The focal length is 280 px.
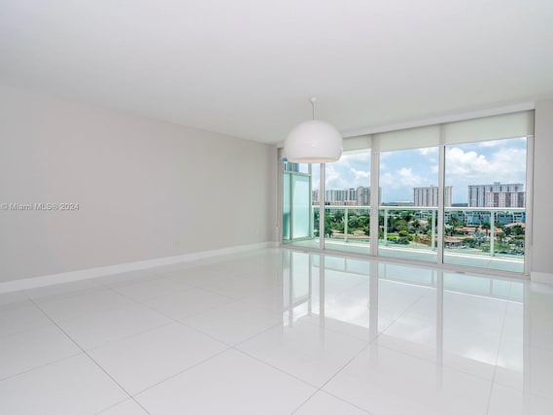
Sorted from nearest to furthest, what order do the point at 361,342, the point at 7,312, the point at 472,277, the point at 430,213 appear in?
the point at 361,342 < the point at 7,312 < the point at 472,277 < the point at 430,213

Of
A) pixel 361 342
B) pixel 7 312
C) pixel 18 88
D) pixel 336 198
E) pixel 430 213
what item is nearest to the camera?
pixel 361 342

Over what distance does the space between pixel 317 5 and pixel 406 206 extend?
4123 mm

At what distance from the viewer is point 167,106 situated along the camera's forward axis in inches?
158

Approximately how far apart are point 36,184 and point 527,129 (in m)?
6.66

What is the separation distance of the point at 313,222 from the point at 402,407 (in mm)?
5290

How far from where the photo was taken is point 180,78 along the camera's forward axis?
3120mm

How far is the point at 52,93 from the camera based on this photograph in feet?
11.4

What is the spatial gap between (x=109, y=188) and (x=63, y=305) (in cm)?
183

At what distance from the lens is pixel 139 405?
1.46 m

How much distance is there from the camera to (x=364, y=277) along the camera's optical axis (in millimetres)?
4094

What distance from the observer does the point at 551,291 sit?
11.8ft

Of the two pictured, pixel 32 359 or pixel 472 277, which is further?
pixel 472 277

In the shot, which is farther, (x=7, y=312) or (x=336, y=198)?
(x=336, y=198)

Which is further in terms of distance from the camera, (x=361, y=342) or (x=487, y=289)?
(x=487, y=289)

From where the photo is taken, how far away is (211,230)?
5.51m

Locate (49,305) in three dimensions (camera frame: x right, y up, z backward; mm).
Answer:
(-2345, -1010, -2820)

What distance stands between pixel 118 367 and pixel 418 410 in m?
1.77

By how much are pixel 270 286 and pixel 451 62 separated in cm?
313

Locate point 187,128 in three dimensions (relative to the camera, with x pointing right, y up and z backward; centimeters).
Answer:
(-163, 143, -507)

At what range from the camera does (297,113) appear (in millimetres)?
4376

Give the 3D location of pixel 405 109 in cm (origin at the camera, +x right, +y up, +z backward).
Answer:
(191, 146, -428)

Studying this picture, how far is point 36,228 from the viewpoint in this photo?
344 centimetres
